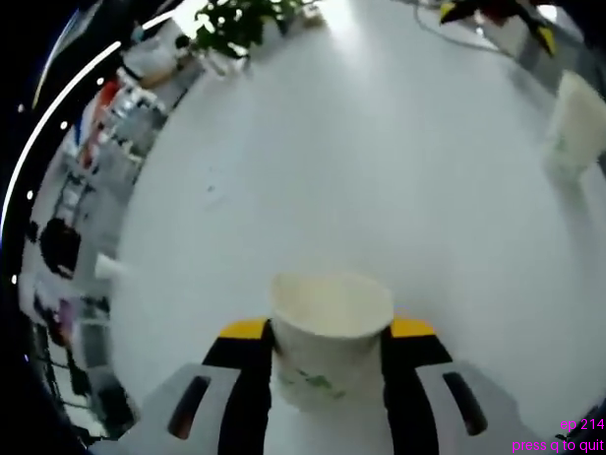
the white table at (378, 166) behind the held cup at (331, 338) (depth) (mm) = 111
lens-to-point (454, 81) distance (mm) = 182
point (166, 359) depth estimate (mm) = 236
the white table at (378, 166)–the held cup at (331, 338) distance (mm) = 167
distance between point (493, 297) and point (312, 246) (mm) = 170
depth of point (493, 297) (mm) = 106
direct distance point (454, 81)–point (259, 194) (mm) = 320
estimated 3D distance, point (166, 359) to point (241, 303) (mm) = 211
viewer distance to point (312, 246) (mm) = 194
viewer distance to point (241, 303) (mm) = 207
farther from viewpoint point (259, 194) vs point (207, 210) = point (207, 210)
